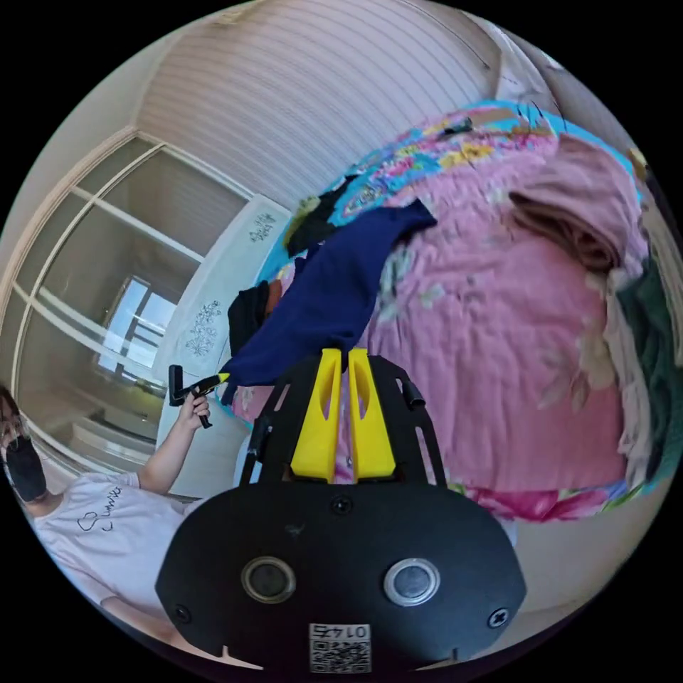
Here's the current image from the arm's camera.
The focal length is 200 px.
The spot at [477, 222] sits 32 centimeters from the camera.
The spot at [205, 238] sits 139 centimeters from the camera.
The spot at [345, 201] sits 94 centimeters from the camera.
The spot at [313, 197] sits 119 centimeters from the camera.
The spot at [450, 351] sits 28 centimeters from the camera.
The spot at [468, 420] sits 23 centimeters from the camera.
